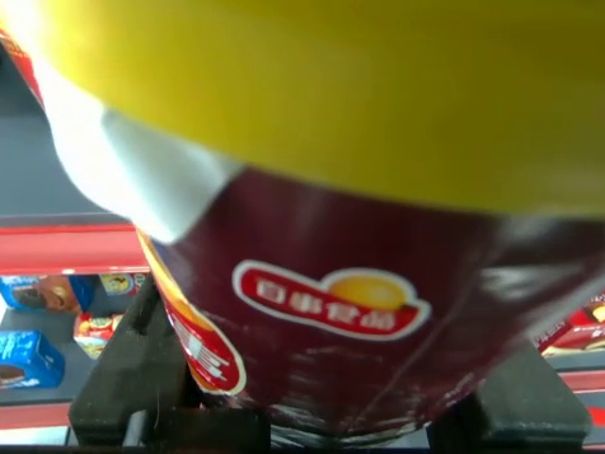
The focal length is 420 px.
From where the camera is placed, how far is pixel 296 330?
0.049 metres

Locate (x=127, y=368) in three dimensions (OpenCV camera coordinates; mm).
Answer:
(-32, 26, 73)

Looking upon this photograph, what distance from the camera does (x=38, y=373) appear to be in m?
0.556

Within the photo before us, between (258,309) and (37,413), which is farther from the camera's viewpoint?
(37,413)

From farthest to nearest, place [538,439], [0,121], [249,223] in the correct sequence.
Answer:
[0,121] → [538,439] → [249,223]

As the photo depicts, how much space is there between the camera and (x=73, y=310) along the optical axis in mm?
649

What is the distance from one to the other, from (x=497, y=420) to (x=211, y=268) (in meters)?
0.055

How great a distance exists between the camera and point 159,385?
0.071 metres

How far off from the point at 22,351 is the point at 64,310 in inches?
4.79

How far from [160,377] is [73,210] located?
0.277 m

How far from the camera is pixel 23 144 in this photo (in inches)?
13.39

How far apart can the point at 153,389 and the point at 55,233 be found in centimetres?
26.6

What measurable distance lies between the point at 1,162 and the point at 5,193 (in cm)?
4.0

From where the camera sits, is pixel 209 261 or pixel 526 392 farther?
pixel 526 392

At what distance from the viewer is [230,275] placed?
4.4 centimetres

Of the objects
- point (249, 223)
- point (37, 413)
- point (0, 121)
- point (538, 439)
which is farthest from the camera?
point (37, 413)

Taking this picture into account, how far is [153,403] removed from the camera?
68 mm

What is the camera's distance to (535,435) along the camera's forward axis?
2.74 inches

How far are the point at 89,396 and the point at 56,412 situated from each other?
65.2 cm

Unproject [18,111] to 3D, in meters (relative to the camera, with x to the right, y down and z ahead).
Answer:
(-0.263, -0.108, 0.365)

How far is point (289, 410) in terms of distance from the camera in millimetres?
67

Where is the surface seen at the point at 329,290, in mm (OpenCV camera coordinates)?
(3, 7, 44)

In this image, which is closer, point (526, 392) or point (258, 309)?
point (258, 309)
